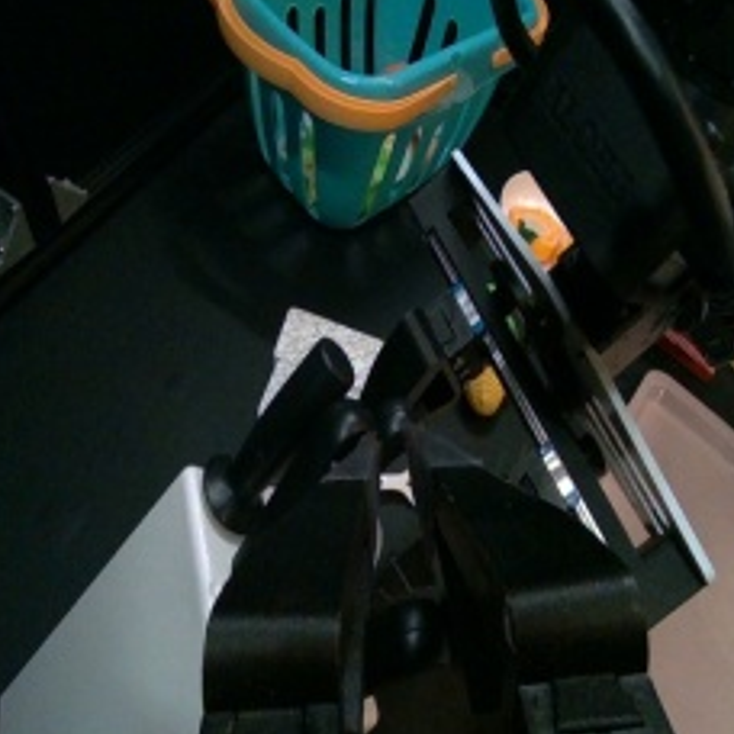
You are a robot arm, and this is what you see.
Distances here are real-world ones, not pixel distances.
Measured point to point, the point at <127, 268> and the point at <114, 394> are 2.7 inches apart.
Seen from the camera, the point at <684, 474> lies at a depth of 13.7 inches.
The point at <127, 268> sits 12.7 inches from the camera.
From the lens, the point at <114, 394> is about 11.2 inches away.
